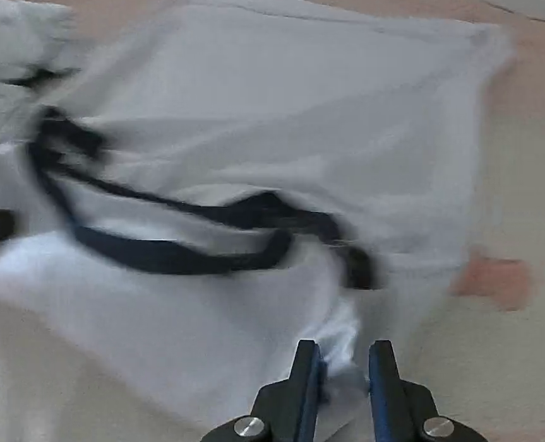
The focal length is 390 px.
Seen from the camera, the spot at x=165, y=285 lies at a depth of 21.3 centimetres.
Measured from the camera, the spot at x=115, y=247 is 22.6 centimetres away.
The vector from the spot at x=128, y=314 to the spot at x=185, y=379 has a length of 4.8 centimetres.
